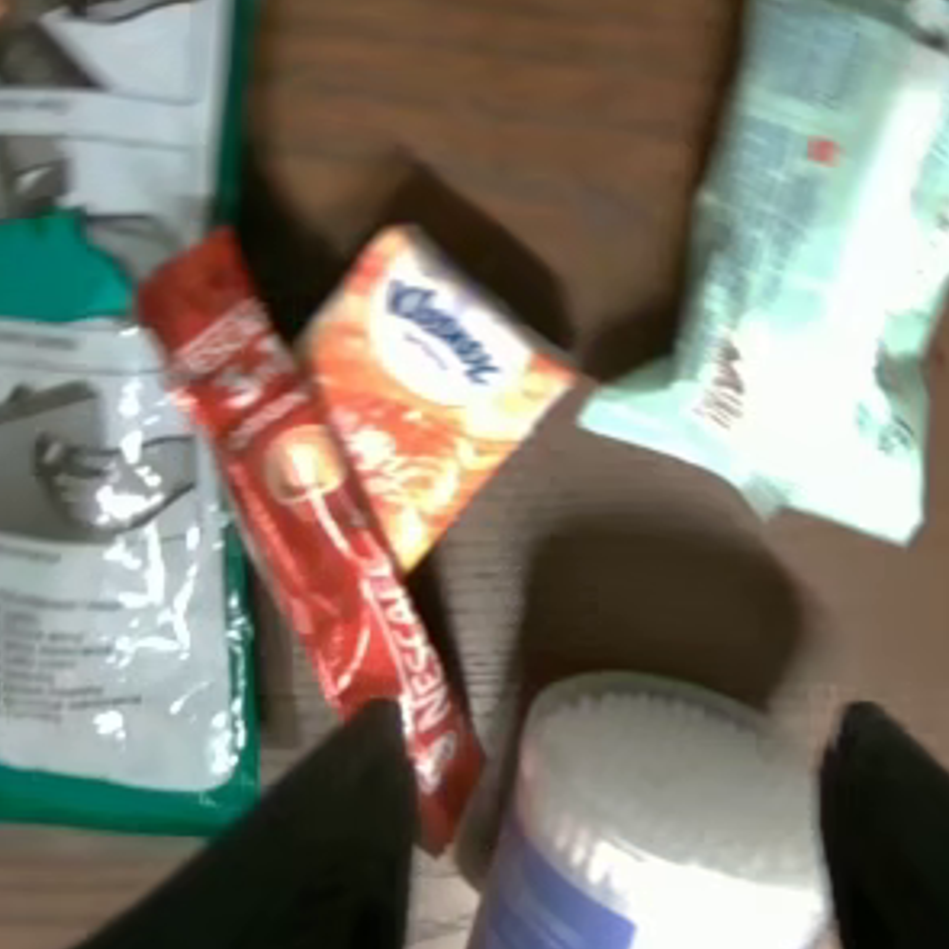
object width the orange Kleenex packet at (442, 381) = 2.0 in
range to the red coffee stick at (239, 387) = 8.2 in
